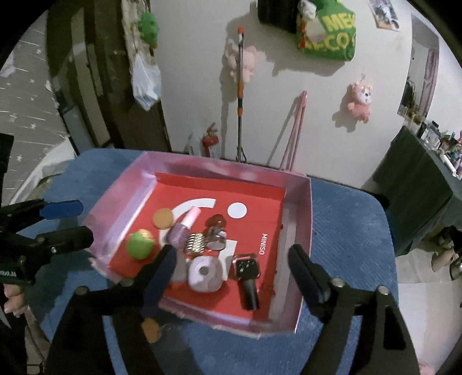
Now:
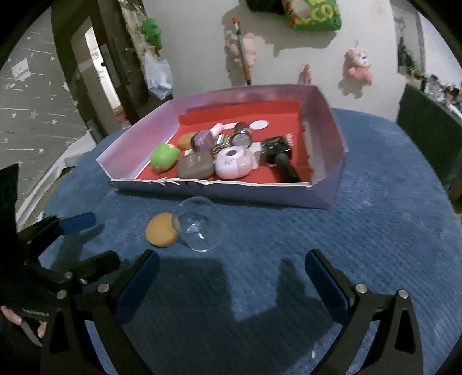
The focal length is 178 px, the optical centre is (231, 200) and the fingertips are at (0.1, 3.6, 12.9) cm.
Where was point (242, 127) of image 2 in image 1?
[218, 228]
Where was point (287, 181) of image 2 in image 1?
[248, 309]
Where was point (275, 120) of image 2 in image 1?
[255, 207]
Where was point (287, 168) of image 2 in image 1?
[251, 297]
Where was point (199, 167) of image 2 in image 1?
[173, 277]
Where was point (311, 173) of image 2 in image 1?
[272, 297]
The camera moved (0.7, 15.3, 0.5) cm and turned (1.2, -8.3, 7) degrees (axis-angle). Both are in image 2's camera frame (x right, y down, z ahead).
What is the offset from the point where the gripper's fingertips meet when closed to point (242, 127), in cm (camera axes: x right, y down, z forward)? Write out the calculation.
Same point in image 1: (218, 228)
Lens distortion: small
With the camera's turn undone = (218, 228) rotated by (-1.2, 8.3, -7) degrees = (248, 232)
Disparity in y = 232 - 127 = 105 px
Pixels from centre = 232 - 200 = 32 px
Depth = (focal length * move down - pixels from centre * move ahead) / disparity = (178 * 15.3 - 32 * 0.5) / 105 = (2723.4 - 16) / 105 = 2707.4 / 105 = 25.8 cm
Right of the camera ~ 1.6 cm
Down from the camera ~ -11.2 cm
Offset = (right, down, depth) - fingertips = (1.6, -11.2, 25.8) - (0.1, 3.6, 12.9) = (1.5, -14.8, 12.9) cm
Between the fingers? no
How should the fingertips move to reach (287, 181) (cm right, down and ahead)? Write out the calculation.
Same point in image 1: (248, 309)
Lens distortion: too large to triangulate
Depth ~ 17.7 cm
Right of the camera ~ 5.8 cm
Down from the camera ~ -2.0 cm
Offset = (right, down, depth) - fingertips = (5.8, -2.0, 17.7) - (0.1, 3.6, 12.9) = (5.7, -5.6, 4.8) cm
Between the fingers? no
